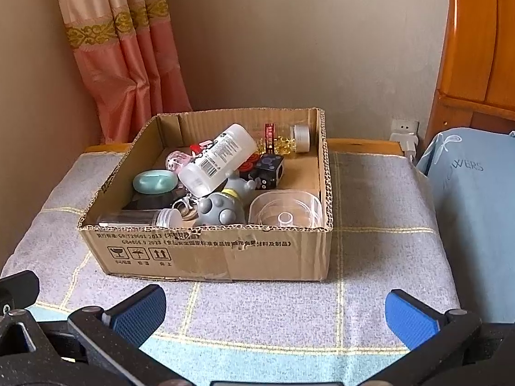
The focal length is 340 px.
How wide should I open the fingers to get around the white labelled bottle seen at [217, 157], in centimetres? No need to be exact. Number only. 4
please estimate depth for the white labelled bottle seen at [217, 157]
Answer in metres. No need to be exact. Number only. 0.37
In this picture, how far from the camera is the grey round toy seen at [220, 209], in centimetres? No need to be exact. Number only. 35
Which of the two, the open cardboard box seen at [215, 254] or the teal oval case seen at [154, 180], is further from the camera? teal oval case
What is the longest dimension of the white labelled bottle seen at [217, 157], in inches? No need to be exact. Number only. 4
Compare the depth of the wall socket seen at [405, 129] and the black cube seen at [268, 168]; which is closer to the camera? black cube
